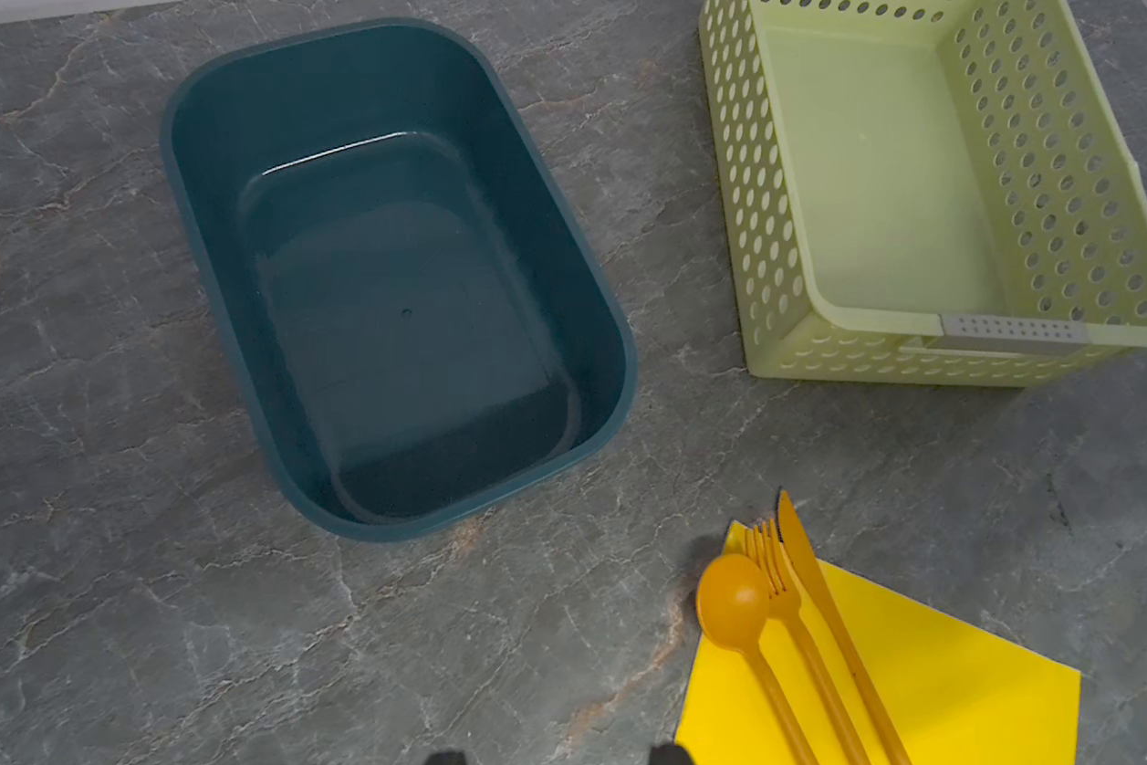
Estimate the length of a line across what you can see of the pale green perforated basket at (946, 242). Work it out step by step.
True size ~ 22.1 cm
Edge pixels: (719, 164), (1110, 109)
Size in the image = sqrt((1110 - 719)**2 + (164 - 109)**2) = 395 px
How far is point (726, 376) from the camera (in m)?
0.36
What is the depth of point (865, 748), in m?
0.30
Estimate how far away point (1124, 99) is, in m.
0.49
